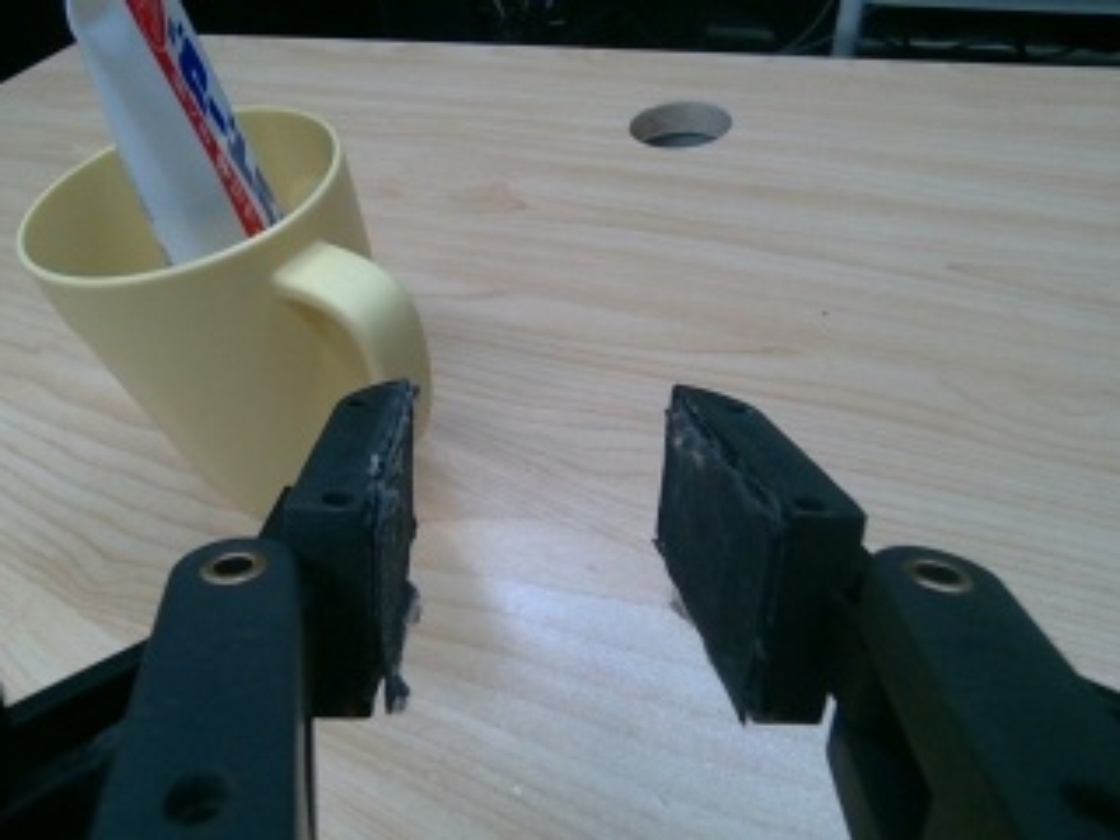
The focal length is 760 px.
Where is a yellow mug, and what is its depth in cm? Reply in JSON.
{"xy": [239, 337], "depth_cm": 18.3}
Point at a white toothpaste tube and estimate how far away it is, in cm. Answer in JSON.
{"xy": [166, 110], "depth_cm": 15.6}
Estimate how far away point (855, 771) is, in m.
0.069
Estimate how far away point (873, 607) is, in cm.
6.8
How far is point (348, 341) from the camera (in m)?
0.199
